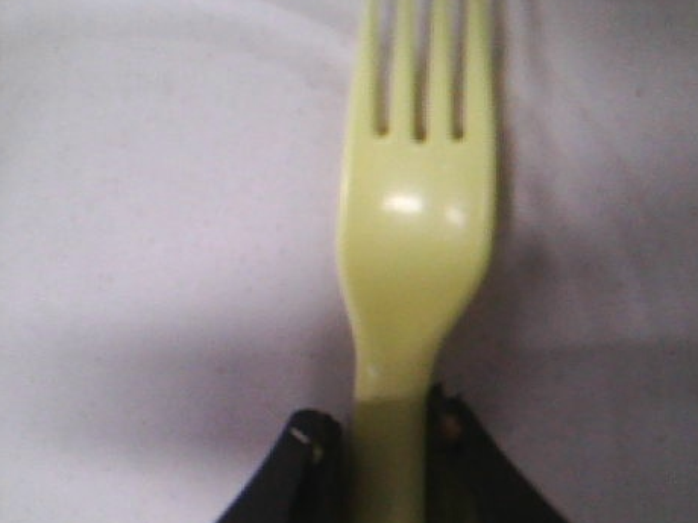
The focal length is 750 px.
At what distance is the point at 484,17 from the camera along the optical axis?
112mm

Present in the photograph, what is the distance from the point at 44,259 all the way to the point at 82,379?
0.02 m

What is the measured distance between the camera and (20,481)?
0.450 ft

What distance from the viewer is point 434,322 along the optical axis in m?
0.11

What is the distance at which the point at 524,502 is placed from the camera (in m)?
0.08

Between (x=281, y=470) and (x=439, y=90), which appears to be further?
(x=439, y=90)

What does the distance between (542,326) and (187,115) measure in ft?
0.22

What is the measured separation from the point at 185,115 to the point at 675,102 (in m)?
0.08

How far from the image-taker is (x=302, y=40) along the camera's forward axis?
118mm

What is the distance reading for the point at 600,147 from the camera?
11.5 cm

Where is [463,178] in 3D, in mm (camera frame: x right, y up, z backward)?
(17, 13, -113)

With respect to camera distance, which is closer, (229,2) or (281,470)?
(281,470)

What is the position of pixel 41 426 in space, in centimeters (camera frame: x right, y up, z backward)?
(-5.4, -2.9, -13.5)

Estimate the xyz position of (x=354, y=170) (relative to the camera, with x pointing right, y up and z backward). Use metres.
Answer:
(0.001, 0.014, -0.117)

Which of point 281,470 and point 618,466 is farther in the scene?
point 618,466

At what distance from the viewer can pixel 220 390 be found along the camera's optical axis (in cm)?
13.0

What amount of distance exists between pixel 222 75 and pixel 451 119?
0.123 feet

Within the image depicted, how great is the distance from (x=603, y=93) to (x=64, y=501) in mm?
116

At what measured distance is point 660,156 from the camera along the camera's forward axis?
11.4 cm

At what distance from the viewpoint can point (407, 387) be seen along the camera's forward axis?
11.4 cm
